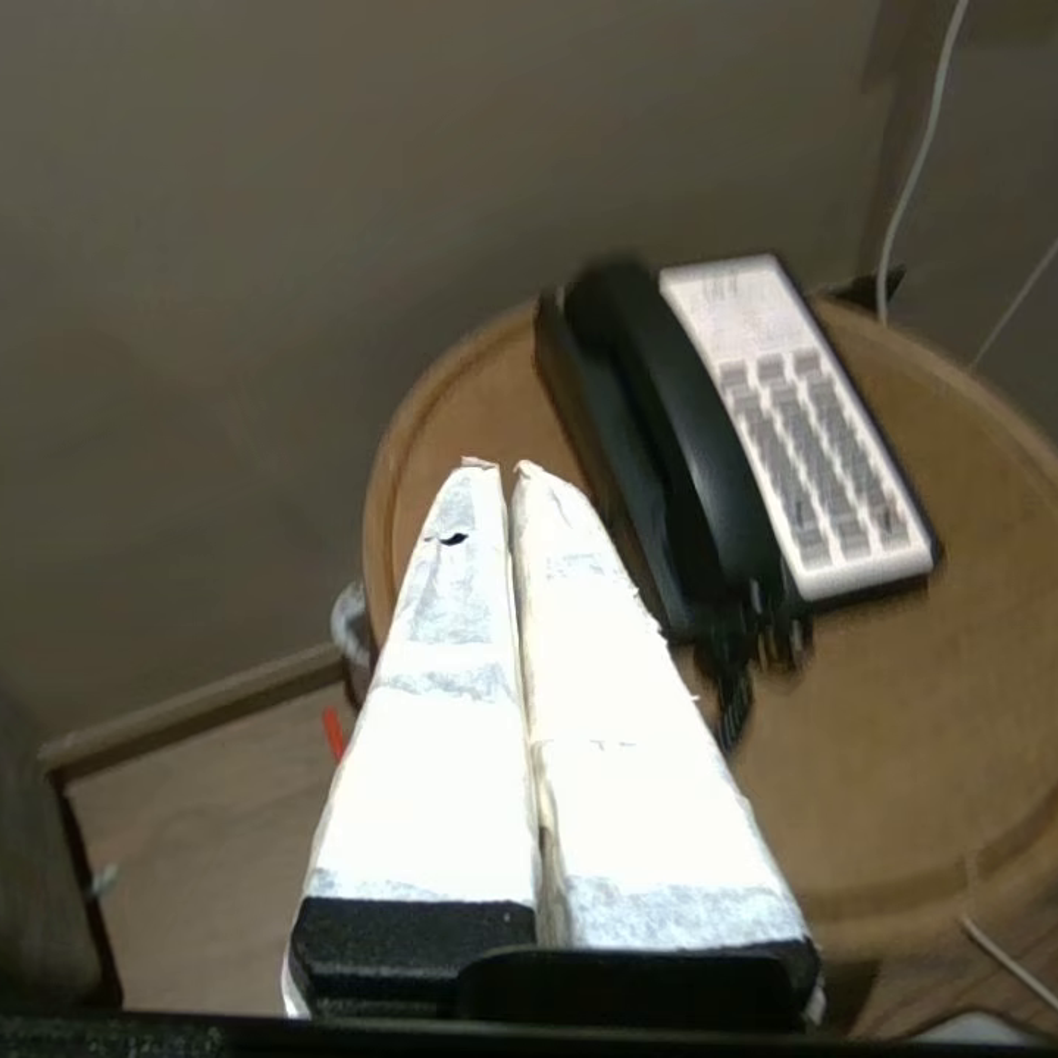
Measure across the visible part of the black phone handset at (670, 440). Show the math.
Actual size ≈ 22.0 cm
Endpoints: (606, 261), (750, 662)
Size in pixels = √((750 - 606)² + (662 - 261)²) = 426 px
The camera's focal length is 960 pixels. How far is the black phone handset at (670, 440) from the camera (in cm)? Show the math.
Distance = focal length · actual size / size in pixels = 960 · 22.0 / 426 = 49.6 cm
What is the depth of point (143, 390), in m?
0.66
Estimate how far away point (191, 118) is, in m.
0.52
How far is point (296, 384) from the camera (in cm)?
71.5
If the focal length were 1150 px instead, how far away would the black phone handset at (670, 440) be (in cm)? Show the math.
Distance = focal length · actual size / size in pixels = 1150 · 22.0 / 426 = 59.4 cm
